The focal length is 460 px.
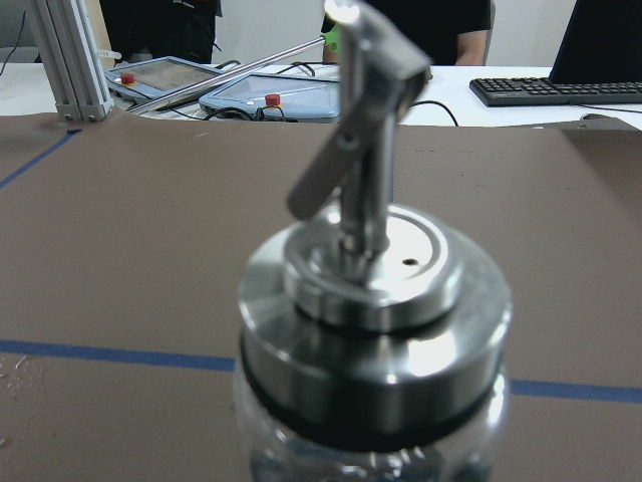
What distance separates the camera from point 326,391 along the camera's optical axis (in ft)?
0.516

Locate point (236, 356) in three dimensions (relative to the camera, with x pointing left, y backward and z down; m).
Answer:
(0.053, -0.286, 0.073)

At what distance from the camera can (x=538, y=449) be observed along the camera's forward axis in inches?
9.18

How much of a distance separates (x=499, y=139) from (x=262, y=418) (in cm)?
47.6

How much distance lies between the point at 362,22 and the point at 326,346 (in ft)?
0.338

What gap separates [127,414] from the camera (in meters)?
0.254

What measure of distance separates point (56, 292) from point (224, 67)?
3.074 ft

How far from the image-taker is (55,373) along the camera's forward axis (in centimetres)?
27.8

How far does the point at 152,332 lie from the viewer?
0.305m

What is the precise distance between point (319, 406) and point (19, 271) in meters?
0.309

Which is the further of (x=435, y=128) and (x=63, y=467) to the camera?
(x=435, y=128)

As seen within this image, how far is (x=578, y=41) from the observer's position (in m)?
0.572

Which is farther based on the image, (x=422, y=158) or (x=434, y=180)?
(x=422, y=158)

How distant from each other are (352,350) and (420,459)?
0.195 ft

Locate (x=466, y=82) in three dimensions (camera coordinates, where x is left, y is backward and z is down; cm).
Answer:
(-33.2, -106.4, -35.9)

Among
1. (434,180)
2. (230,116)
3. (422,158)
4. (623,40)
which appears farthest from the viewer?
(230,116)

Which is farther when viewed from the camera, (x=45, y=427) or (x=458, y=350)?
(x=45, y=427)

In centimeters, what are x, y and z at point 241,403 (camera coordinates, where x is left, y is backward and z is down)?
(4.3, -24.6, 8.7)

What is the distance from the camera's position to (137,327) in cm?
30.8

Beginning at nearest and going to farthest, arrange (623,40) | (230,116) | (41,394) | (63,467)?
(63,467) < (41,394) < (623,40) < (230,116)

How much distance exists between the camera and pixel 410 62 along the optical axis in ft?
0.433

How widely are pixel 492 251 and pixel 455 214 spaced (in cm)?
5.9

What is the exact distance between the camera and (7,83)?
1131 millimetres
